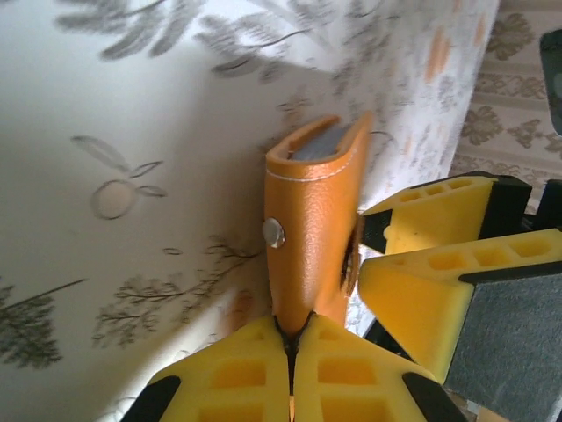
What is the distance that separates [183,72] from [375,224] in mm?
119

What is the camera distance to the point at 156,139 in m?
0.07

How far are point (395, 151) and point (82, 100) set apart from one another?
0.697 ft

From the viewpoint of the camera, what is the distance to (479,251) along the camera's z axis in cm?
10.6

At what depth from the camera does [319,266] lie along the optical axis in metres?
0.08

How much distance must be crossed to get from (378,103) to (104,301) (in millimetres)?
155

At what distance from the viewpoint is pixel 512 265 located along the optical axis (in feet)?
0.31

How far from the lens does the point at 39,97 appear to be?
5.0 cm

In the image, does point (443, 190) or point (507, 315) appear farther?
point (443, 190)

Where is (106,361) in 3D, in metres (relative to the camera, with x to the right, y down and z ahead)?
(-0.039, 0.033, 0.075)

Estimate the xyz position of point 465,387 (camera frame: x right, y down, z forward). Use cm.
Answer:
(5.5, 5.3, 10.3)

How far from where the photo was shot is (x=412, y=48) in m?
0.20

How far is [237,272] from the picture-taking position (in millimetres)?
109

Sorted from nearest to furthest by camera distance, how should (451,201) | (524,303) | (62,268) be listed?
(62,268) → (524,303) → (451,201)

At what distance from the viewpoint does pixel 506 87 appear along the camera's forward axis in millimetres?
563

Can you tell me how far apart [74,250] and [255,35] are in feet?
0.21

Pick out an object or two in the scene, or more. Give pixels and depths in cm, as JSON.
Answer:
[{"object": "metal snap stud", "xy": [274, 231], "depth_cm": 7.3}]

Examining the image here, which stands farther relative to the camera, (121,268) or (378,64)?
(378,64)
